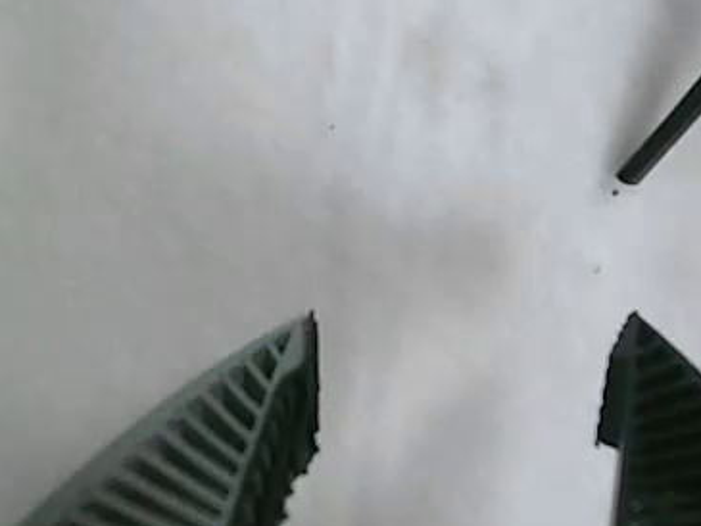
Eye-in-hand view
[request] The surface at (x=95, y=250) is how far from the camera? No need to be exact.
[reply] roughly 7 inches
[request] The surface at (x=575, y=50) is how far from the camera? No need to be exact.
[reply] roughly 6 inches
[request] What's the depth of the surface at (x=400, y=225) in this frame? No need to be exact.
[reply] roughly 6 inches
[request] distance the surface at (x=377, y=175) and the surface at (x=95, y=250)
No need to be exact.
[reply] roughly 2 inches
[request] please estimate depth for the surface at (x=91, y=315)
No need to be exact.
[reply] roughly 7 inches
